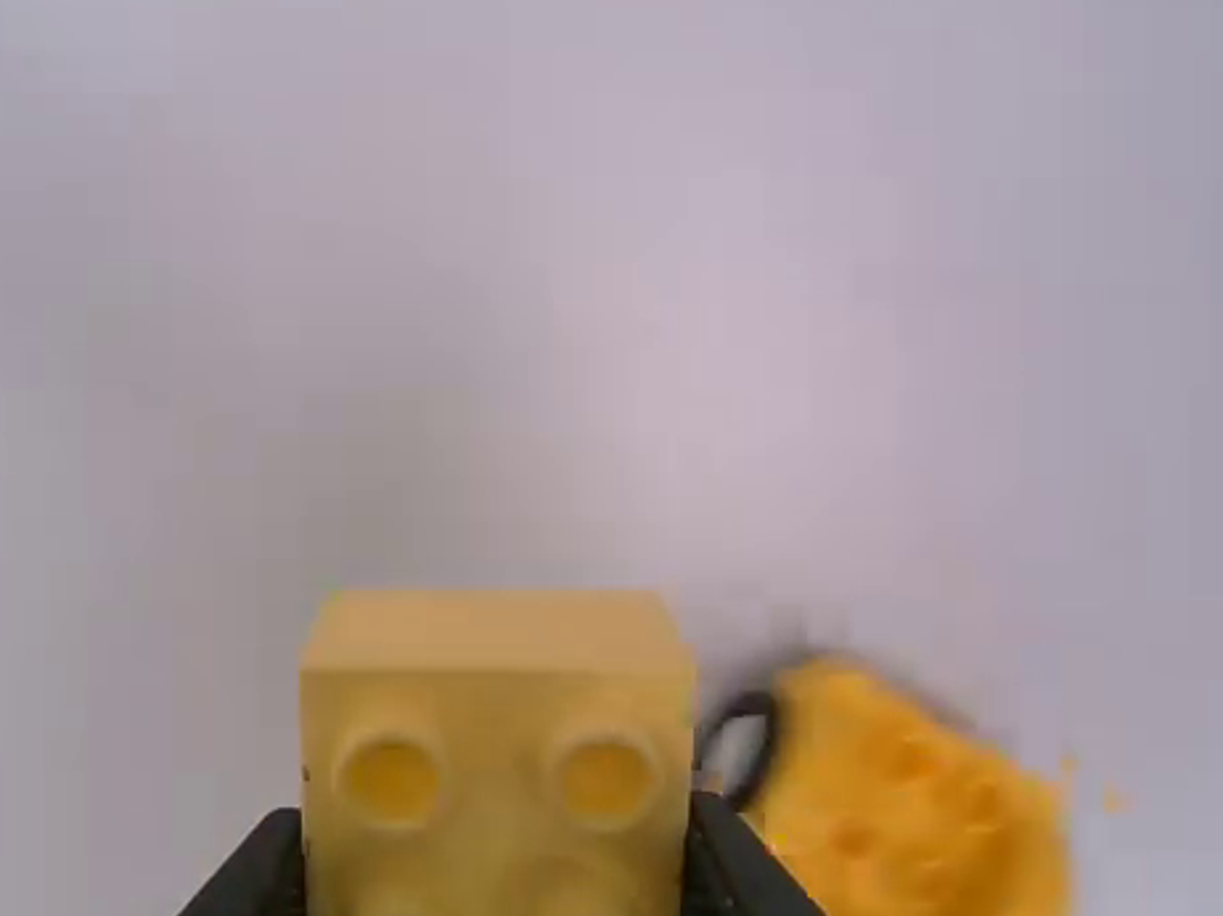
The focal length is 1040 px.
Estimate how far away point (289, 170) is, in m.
0.180
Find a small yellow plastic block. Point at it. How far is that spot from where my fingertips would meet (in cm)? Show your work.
Where the fingertips would meet: pixel (496, 859), depth: about 9.5 cm
Small yellow plastic block: pixel (496, 737), depth: about 8.8 cm
Ahead = object depth - fingertip depth = 8.8 - 9.5 = -0.7 cm
Right of the fingertips: about 0.0 cm
Down from the fingertips: about -1.3 cm
Total distance = sqrt(ahead^2 + right^2 + down^2) = sqrt((-0.7)^2 + 0.0^2 + (-1.3)^2) = 1.5 cm
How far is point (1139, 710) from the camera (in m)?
0.194
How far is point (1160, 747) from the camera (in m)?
0.195
